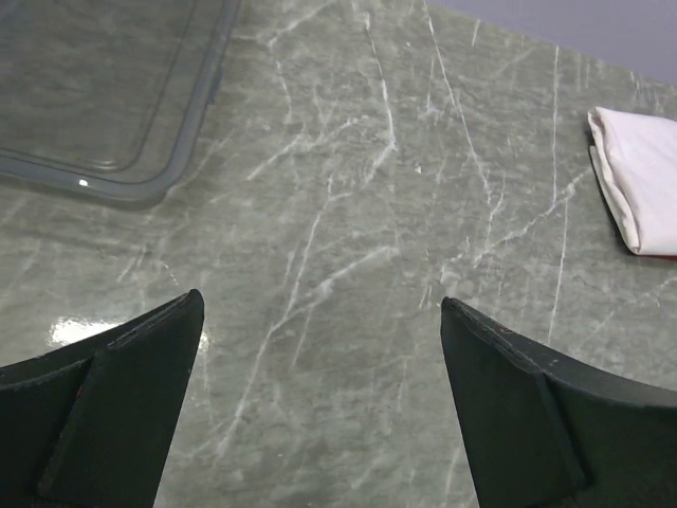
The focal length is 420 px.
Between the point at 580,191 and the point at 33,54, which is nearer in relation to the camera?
the point at 33,54

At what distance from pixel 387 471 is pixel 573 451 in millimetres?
327

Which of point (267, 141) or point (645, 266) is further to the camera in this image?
point (645, 266)

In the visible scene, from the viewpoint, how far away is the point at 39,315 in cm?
31.3

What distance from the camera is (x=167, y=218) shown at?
369mm

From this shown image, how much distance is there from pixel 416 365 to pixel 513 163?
30.5 centimetres

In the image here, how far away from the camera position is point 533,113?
0.581 m

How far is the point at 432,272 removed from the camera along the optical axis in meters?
0.437

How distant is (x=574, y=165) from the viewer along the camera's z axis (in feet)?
1.874

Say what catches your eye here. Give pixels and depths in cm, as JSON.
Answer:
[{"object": "white t-shirt", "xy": [647, 180], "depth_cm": 53.9}]

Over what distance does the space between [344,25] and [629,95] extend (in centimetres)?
50.2

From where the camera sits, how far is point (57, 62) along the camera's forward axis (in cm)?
38.5

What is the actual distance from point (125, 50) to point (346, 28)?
0.263 meters

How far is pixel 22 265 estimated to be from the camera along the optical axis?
321mm

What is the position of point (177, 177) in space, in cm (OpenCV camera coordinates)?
(-11.3, -5.6, 29.3)

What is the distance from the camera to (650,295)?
1.744 ft

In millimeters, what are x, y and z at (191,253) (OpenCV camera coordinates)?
(-128, -3, 365)

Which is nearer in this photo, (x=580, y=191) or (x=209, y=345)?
(x=209, y=345)
